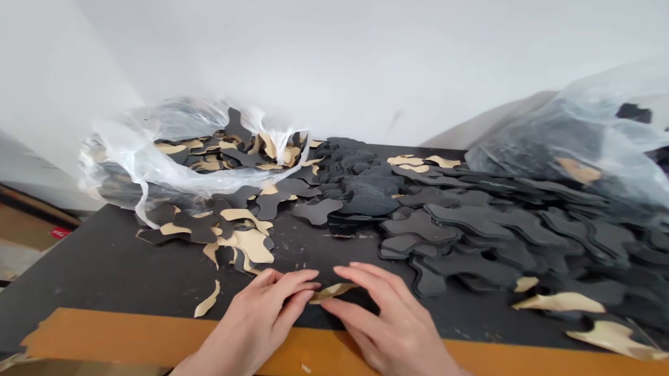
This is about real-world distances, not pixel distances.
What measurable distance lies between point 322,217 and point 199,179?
205 mm

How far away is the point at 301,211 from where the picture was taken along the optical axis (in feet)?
1.124

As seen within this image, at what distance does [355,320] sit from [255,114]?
1.454 ft

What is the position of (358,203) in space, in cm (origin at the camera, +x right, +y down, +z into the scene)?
(3.8, 3.5, 35.4)

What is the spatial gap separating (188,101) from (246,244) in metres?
0.375

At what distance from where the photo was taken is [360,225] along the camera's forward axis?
35.2 centimetres

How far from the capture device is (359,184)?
1.240 ft

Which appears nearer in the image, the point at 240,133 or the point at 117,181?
the point at 117,181

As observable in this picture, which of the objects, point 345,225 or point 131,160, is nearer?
point 131,160

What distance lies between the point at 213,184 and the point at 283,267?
0.657 feet

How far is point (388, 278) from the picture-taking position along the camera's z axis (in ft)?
0.685

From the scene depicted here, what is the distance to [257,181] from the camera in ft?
1.240

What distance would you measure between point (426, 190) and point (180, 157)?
423 millimetres

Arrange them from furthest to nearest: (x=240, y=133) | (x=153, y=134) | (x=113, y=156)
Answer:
(x=240, y=133), (x=153, y=134), (x=113, y=156)

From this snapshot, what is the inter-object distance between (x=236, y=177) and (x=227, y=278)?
8.29 inches

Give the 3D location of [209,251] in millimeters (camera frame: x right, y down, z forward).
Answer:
(-177, 118, 259)

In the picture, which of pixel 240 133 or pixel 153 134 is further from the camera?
pixel 240 133

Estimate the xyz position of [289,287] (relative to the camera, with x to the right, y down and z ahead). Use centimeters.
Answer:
(-4.7, 13.7, 19.9)

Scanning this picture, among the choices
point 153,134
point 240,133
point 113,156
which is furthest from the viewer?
point 240,133

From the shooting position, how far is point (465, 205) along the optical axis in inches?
13.18

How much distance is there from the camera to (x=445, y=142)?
0.632 metres

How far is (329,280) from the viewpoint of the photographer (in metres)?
0.268

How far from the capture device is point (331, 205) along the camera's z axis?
13.44 inches
